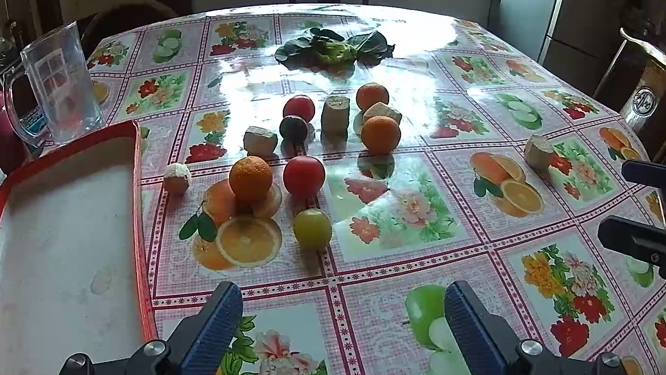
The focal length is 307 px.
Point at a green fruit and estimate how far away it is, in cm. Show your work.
Pixel: (312, 228)
Opposite edges: (312, 208), (312, 250)
Size in the image = 250 - 208 = 42 px
Real size ≈ 2.8 cm
Depth = focal length · real size / size in the image = 307 · 2.8 / 42 = 20.5 cm
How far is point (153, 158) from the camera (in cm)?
26.0
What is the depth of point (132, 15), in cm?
114.1
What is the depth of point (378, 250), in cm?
20.8
